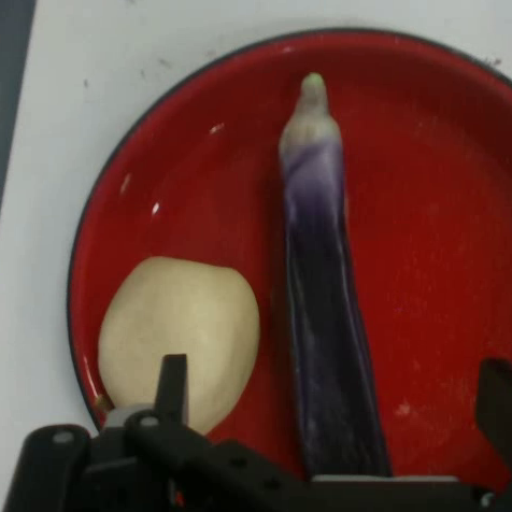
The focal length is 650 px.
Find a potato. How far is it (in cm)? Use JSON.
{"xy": [195, 309], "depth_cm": 27.0}
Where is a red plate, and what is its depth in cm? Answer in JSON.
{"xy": [455, 156], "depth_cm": 30.0}
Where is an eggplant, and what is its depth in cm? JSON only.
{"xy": [339, 422], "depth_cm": 27.6}
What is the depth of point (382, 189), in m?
0.308
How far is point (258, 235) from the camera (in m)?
0.321
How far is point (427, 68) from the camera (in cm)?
29.1
